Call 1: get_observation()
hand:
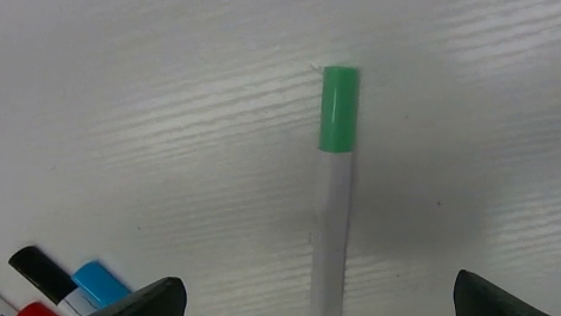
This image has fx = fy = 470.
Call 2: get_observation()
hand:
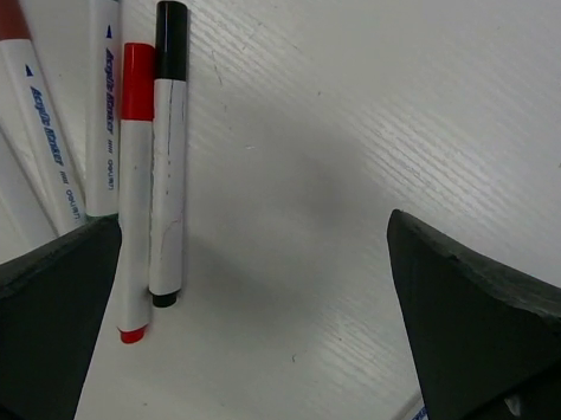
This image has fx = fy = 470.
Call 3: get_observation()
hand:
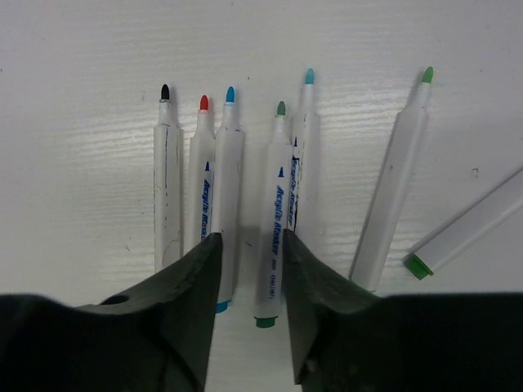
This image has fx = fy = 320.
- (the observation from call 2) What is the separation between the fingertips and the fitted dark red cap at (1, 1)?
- Around 13.4cm.
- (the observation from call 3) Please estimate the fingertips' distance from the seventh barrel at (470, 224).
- Around 10.6cm.
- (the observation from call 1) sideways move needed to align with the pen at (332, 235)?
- Right by 0.5cm.
